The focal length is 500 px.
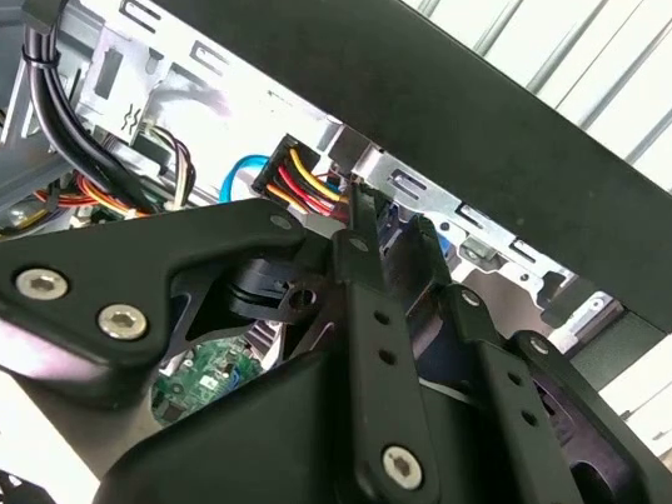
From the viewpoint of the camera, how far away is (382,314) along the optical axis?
94 mm

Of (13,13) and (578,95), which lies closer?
(13,13)

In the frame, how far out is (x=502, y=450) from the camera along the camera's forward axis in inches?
3.05

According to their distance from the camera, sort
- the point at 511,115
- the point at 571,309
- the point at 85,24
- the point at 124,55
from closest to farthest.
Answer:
the point at 511,115
the point at 571,309
the point at 124,55
the point at 85,24

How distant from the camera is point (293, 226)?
0.12 meters

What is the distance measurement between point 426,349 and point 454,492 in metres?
0.05

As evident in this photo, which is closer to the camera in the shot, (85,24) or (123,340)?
(123,340)

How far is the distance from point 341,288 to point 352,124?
6.2 centimetres

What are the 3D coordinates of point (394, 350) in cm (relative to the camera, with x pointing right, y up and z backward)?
(1.0, -1.7, -8.5)

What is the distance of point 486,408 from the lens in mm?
88

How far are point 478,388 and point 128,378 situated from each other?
6.3 centimetres

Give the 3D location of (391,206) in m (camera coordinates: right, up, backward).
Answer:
(0.020, 0.016, -0.177)

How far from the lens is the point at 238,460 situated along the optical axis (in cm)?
6.2

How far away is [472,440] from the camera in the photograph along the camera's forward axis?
8.4 cm

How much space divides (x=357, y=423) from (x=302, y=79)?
10.3 centimetres

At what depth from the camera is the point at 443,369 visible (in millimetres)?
113

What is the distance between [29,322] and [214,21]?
102mm

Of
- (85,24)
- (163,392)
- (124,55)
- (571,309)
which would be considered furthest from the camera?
(163,392)

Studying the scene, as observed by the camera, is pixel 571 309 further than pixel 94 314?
Yes

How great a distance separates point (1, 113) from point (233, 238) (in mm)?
268

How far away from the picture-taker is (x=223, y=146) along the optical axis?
0.33 m

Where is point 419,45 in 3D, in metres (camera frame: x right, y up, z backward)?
(0.023, 0.055, -0.132)

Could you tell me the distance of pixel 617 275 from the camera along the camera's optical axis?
15.6cm
